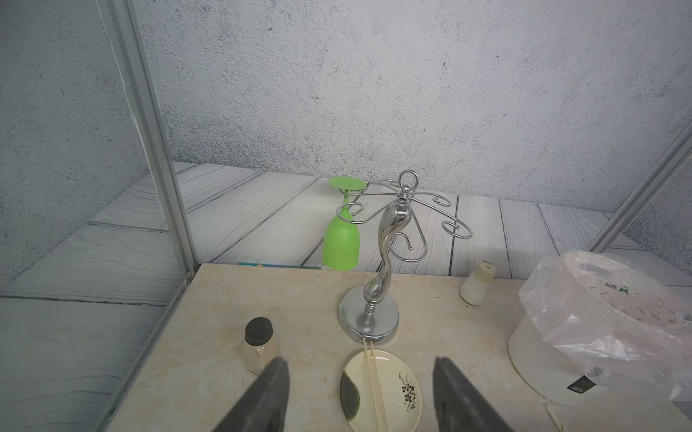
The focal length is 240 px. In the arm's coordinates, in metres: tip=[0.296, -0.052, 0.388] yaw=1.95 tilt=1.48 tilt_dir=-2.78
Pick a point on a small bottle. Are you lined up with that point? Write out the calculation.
Small bottle: pixel (260, 344)
Going straight down, the gripper lands: below the image
Error right in the image ~ -0.104 m
Error up in the image ~ 0.184 m
Image right, in the arm's axes = (cos(yaw), sin(yaw)) = (cos(1.95), sin(1.95)) = (-0.370, 0.929)
Image up, in the arm's axes = (-sin(yaw), cos(yaw)) = (-0.929, -0.370)
Move = error right * image right + error up * image up = -0.104 * (-0.370, 0.929) + 0.184 * (-0.929, -0.370) = (-0.132, -0.165) m
Goal = tip + move = (0.296, -0.052) + (-0.132, -0.165) = (0.164, -0.217) m
Distance to move = sqrt((-0.132)**2 + (-0.165)**2) = 0.211 m
Lined up (within 0.02 m)? 0.211 >= 0.02, so no
